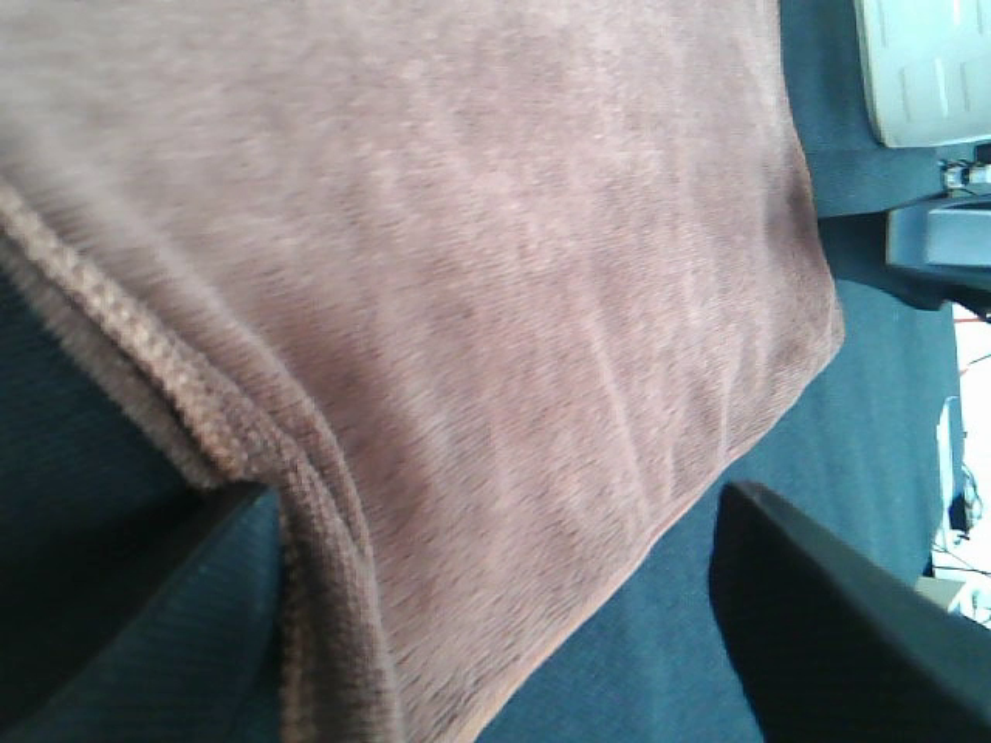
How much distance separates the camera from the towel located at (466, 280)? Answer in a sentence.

The towel located at (466, 280) has a depth from the camera of 0.154 meters.

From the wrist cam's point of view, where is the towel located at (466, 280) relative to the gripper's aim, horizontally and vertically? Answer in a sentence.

To line the gripper up with the towel located at (466, 280), it should move 0.005 meters left and 0.029 meters up.

